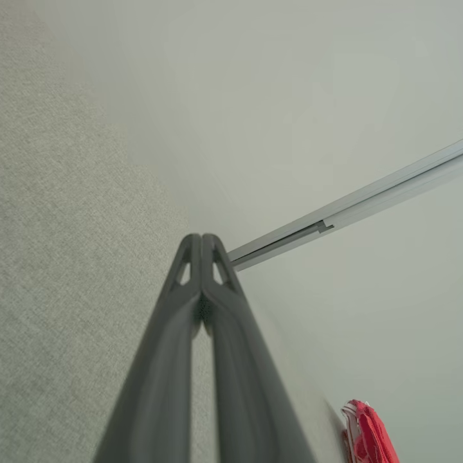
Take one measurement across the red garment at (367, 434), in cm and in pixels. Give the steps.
Real size ≈ 5.2 cm
Opposite edges: (356, 439), (385, 427)
Apparent size = √((385 - 356)² + (439 - 427)²) = 31 px
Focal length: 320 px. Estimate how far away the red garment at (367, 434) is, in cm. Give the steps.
Distance = focal length · real size / apparent size = 320 · 5.2 / 31 = 53.7 cm
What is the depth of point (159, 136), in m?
0.705
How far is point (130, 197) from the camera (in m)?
0.318
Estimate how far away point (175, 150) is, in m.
0.714
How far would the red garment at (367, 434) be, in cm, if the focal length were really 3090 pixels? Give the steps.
Distance = focal length · real size / apparent size = 3090 · 5.2 / 31 = 518.3 cm
